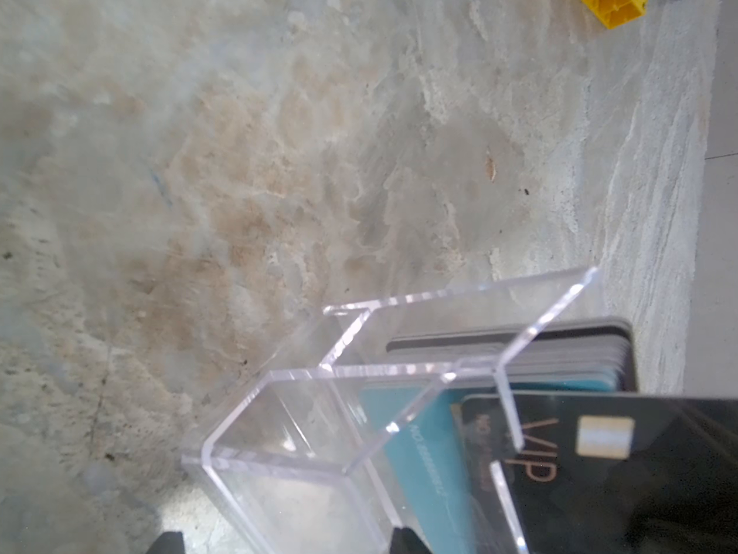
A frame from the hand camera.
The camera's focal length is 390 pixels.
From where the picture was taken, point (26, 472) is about 65 mm away.
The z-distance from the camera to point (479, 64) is 175 mm.
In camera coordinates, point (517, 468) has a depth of 95 mm.
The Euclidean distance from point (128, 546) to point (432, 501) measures 79 mm.
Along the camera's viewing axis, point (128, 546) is 78 mm out.
